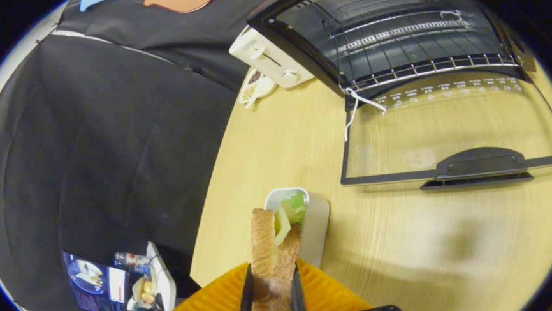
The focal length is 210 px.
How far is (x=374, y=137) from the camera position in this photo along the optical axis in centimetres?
22.3

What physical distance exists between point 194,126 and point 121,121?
34.1 centimetres

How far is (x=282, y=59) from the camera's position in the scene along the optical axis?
31.1cm

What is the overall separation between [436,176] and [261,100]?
418 millimetres

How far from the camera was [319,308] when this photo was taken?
2.64 inches

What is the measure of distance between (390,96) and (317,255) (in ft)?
0.765

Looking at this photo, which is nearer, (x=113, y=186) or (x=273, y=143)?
(x=273, y=143)

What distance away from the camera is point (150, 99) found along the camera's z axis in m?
0.752

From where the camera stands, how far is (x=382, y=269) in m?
0.146

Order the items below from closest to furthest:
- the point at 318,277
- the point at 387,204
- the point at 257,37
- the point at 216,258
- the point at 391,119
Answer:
the point at 318,277 < the point at 387,204 < the point at 391,119 < the point at 257,37 < the point at 216,258

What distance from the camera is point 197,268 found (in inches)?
14.47

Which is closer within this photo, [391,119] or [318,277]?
[318,277]

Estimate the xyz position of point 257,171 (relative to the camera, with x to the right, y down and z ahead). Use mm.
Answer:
(-31, 31, 358)

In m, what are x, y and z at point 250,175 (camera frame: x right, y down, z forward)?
(-0.045, 0.041, 0.369)

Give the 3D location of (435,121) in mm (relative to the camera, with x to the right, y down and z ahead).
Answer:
(169, -51, 172)

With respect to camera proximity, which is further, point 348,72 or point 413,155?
point 348,72

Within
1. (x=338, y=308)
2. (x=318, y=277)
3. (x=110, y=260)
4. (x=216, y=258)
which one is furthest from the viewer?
(x=110, y=260)

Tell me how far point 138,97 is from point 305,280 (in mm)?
948

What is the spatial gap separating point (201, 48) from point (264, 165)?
0.685m

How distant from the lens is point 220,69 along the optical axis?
2.638ft

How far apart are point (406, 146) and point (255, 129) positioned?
30.3cm

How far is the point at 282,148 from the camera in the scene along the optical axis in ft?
1.109

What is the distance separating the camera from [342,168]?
214mm
